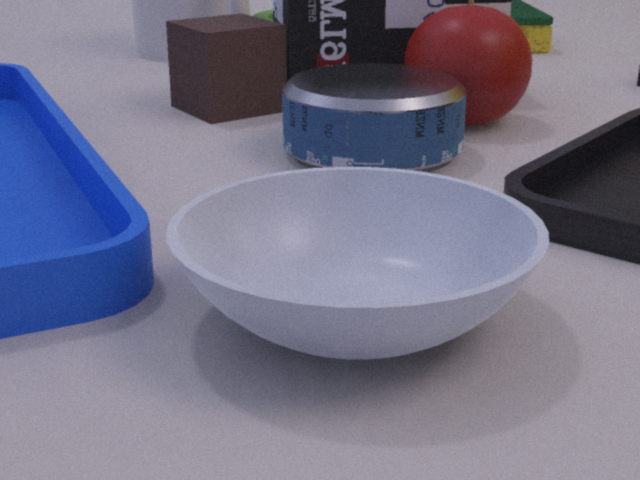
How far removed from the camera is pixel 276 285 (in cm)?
29.6

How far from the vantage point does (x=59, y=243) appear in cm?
33.1

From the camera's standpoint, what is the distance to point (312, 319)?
0.227m

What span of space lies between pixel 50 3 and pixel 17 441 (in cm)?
76.5

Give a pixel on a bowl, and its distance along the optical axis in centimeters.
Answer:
(357, 257), 31.2 centimeters

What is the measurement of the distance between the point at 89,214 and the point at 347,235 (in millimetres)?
107

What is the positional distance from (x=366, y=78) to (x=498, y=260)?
17.5cm

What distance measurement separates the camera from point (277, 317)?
0.758 feet

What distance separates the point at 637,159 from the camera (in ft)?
1.388

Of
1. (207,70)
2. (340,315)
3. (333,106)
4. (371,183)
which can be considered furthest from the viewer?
(207,70)

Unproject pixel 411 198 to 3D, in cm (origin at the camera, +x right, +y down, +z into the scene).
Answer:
(3.1, -1.4, 31.6)

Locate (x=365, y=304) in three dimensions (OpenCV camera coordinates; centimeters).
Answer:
(1.1, 1.5, 22.3)

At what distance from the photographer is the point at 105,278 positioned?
280 millimetres

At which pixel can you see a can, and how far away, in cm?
[374,117], 39.4 cm

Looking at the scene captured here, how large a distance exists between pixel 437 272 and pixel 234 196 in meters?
0.070

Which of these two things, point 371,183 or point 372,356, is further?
point 371,183

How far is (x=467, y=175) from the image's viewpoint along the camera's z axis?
0.412 m

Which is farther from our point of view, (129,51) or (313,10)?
(129,51)

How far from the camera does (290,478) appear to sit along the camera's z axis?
0.690 ft
